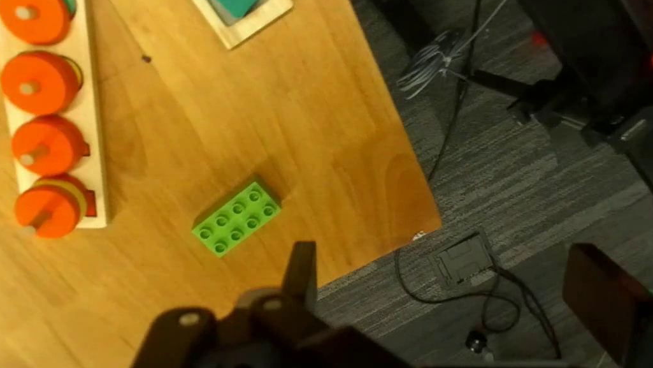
> How big is the depth gap between the point at (x=456, y=276) and the green toy brick at (x=236, y=219) (meters)? Leave out the unit.
1.108
> Of the two, the point at (x=430, y=197) and the wooden block at (x=90, y=117), which is closest to the camera?
wooden block at (x=90, y=117)
> Give me the range from the camera to the worktop at (x=340, y=125). In meters, please. Leave out the unit.
0.364
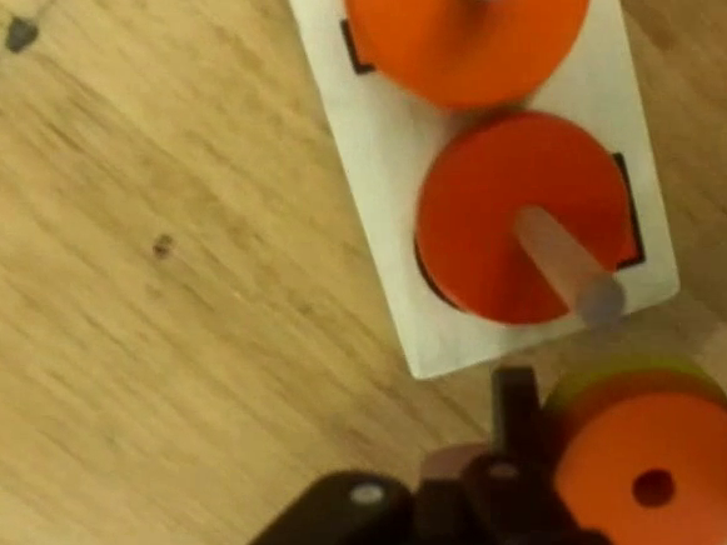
> How big is the depth gap between the point at (x=114, y=474) and the point at (x=499, y=71) (meters)? Leave out the unit.
0.047
> Of the two, the point at (x=9, y=433) and the orange circle at (x=671, y=529), which is closest to the camera?
orange circle at (x=671, y=529)
> Give me the range from the camera to the point at (x=205, y=240). In meters, please. Leave out the unit.
0.173
